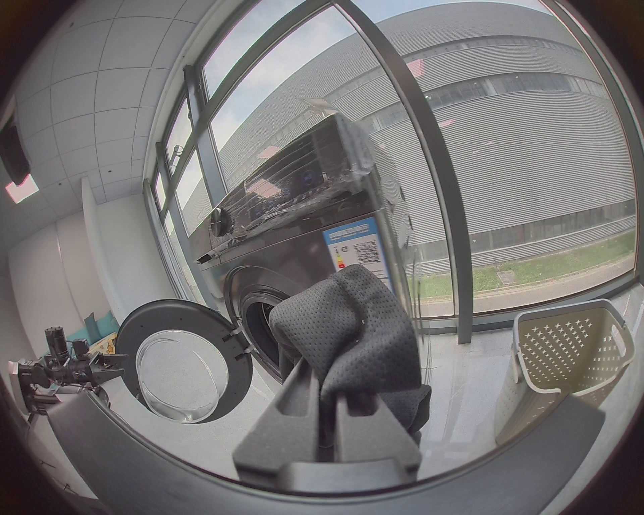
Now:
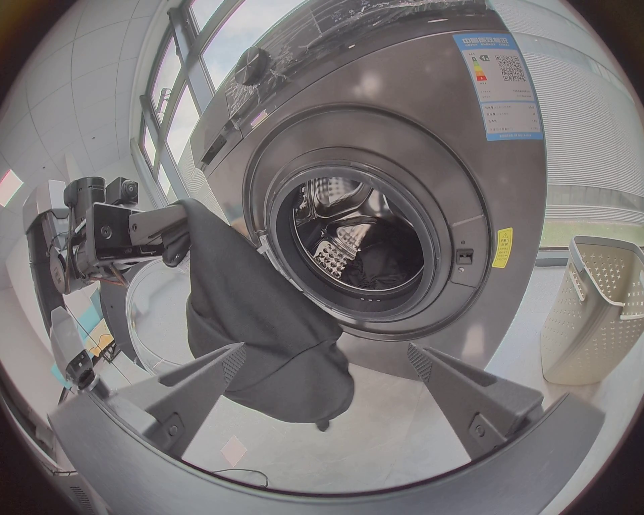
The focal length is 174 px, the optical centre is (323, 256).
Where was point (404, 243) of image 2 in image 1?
hidden
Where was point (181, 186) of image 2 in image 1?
[185, 236]
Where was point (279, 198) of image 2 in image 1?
[245, 305]
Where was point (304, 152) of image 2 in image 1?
[255, 285]
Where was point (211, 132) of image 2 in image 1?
[202, 246]
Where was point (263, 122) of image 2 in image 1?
[230, 261]
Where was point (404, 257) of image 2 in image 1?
hidden
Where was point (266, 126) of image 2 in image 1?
[232, 264]
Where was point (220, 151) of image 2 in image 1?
[208, 262]
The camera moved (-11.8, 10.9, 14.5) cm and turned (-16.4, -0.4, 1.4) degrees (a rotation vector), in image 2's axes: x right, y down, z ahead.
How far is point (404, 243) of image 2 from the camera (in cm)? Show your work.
Match in image 1: hidden, so can't triangulate
Depth by eye ≈ 50.6 cm
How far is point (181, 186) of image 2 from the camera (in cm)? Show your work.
Match in image 1: (185, 236)
Lens distortion: too large to triangulate
Depth by eye ≈ 193.0 cm
